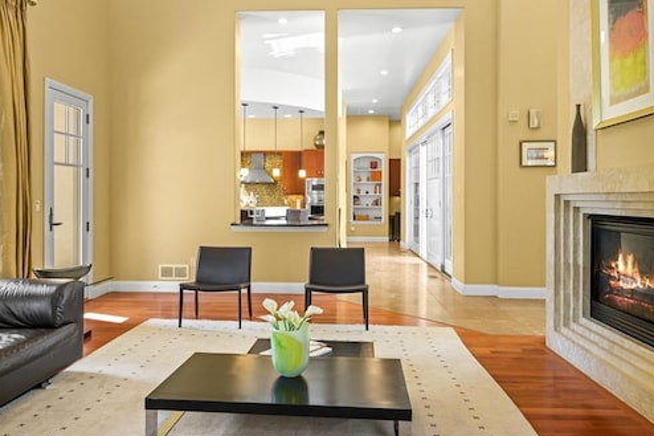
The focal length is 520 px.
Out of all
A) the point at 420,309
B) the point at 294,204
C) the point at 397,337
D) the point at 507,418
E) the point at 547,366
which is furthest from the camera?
the point at 294,204

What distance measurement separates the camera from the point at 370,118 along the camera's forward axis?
46.3 ft

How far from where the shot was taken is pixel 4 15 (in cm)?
436

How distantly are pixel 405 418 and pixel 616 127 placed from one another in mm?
2397

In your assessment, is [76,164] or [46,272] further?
[76,164]

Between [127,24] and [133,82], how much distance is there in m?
0.73

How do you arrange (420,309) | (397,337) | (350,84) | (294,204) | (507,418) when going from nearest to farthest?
(507,418) < (397,337) < (420,309) < (350,84) < (294,204)

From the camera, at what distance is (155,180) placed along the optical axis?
6.48m

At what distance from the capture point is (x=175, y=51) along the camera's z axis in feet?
21.1

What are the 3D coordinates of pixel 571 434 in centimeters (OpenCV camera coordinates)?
(125, 110, 268)

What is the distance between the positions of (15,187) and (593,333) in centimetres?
467

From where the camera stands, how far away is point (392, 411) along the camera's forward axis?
225 centimetres

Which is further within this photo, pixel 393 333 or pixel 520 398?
pixel 393 333

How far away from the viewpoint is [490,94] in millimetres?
6366

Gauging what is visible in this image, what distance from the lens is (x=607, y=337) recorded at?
353cm

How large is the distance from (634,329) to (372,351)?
1650mm

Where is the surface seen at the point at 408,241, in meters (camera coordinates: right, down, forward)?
(1.92, 0.56, 12.32)

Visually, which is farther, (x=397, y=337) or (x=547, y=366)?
(x=397, y=337)

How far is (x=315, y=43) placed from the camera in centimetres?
772

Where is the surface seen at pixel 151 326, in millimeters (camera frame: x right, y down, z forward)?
(-1629, 1008, 4795)

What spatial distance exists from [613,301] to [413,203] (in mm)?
8157

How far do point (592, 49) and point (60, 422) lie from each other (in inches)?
157

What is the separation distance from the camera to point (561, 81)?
4.21m
